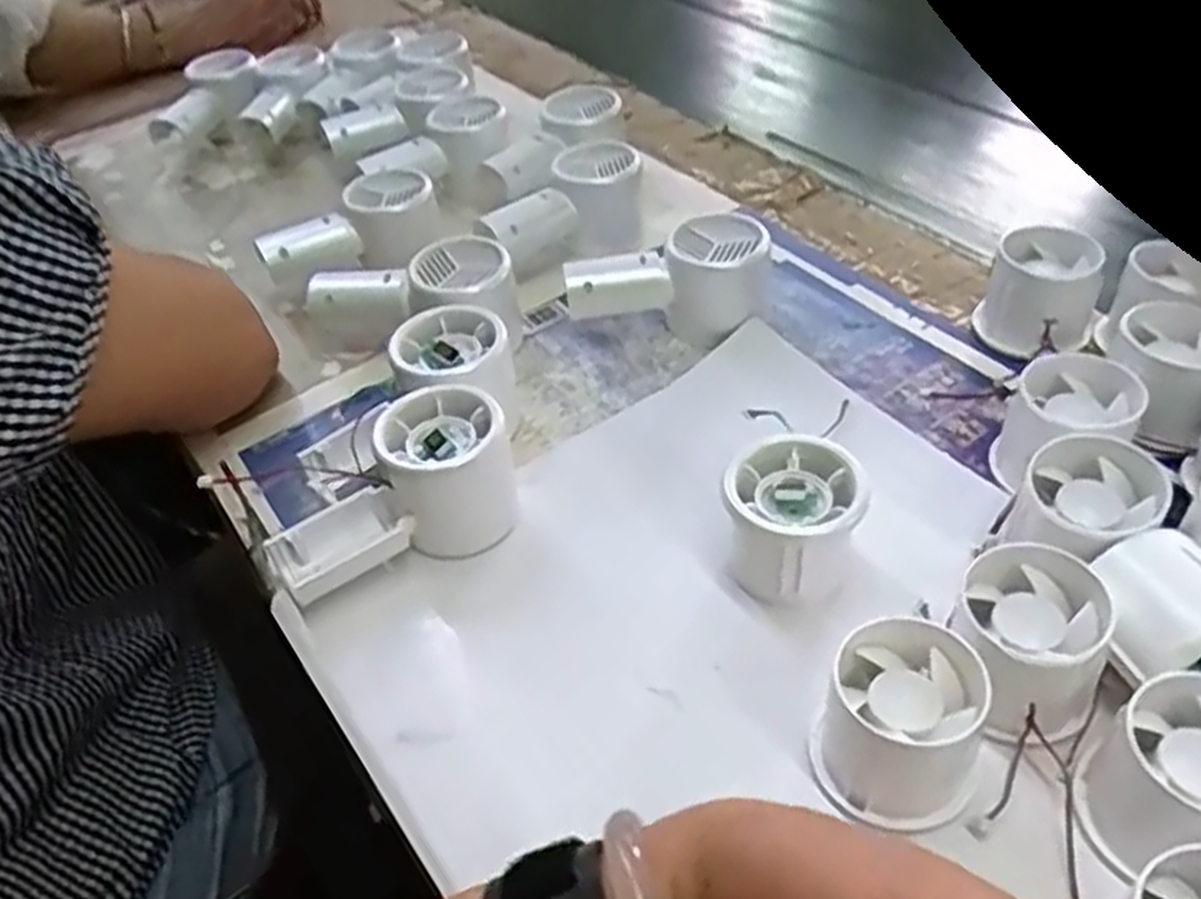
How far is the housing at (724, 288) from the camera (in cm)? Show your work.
Edges: (710, 214), (710, 348)
Physical span ≈ 7.4 cm
Apparent span = 348 - 214 = 134 px
Focal length ≈ 970 px
Distance from the camera = focal length · physical span / apparent span = 970 · 7.4 / 134 = 53.6 cm
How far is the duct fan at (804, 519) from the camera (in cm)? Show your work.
Edges: (795, 432), (795, 606)
Physical span ≈ 7.3 cm
Apparent span = 606 - 432 = 174 px
Distance from the camera = focal length · physical span / apparent span = 970 · 7.3 / 174 = 40.7 cm
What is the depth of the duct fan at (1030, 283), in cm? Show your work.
Edges: (1059, 225), (1020, 358)
Physical span ≈ 7.3 cm
Apparent span = √((1059 - 1020)² + (358 - 225)²) = 139 px
Distance from the camera = focal length · physical span / apparent span = 970 · 7.3 / 139 = 50.9 cm
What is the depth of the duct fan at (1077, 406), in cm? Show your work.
Edges: (988, 461), (1147, 389)
Physical span ≈ 7.7 cm
Apparent span = √((1147 - 988)² + (461 - 389)²) = 175 px
Distance from the camera = focal length · physical span / apparent span = 970 · 7.7 / 175 = 42.7 cm
